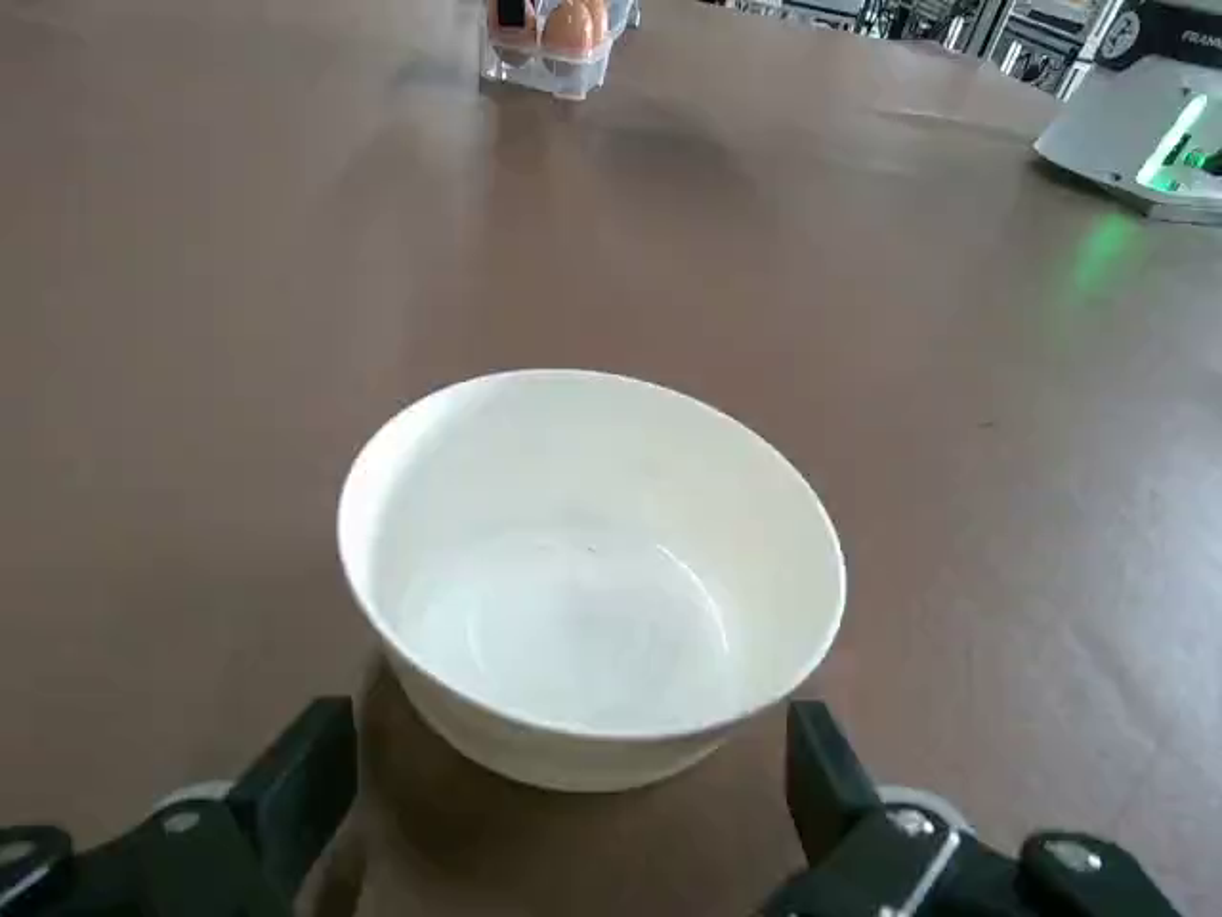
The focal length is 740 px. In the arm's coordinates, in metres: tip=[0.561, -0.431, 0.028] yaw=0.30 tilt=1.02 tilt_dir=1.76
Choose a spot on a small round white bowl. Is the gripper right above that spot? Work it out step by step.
Small round white bowl: at (592, 574)
Where the gripper would land: (559, 780)
Error right in the image: about 0.005 m
Error up in the image: about 0.056 m
Image right, in the arm's axes = (cos(yaw), sin(yaw)) = (cos(0.30), sin(0.30)) = (0.955, 0.296)
Image up, in the arm's axes = (-sin(yaw), cos(yaw)) = (-0.296, 0.955)
Move = error right * image right + error up * image up = 0.005 * (0.955, 0.296) + 0.056 * (-0.296, 0.955) = (-0.012, 0.055) m
Target = tip + move = (0.561, -0.431) + (-0.012, 0.055) = (0.549, -0.376) m
Length of the move = sqrt((-0.012)^2 + 0.055^2) = 0.056 m
Lined up (within 0.02 m)? 0.056 >= 0.02, so no
